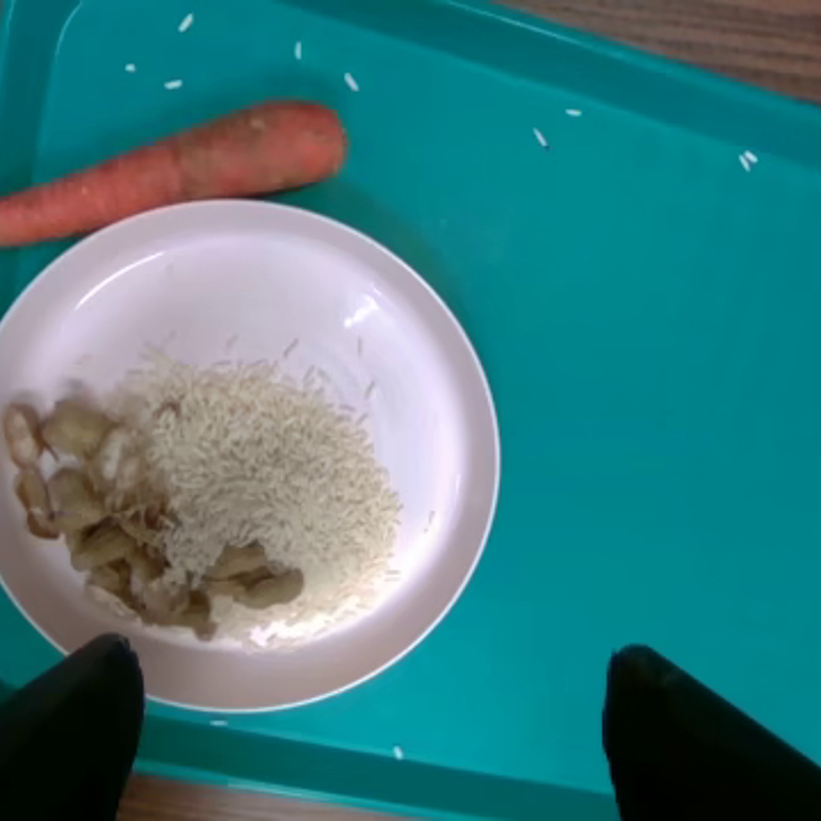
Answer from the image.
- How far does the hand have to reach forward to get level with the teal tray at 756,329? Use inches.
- 8.0 inches
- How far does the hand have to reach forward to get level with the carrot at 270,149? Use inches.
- 6.9 inches
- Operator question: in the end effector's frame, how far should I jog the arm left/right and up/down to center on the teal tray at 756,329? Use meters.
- right: 0.148 meters; down: 0.025 meters
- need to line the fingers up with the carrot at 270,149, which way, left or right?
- left
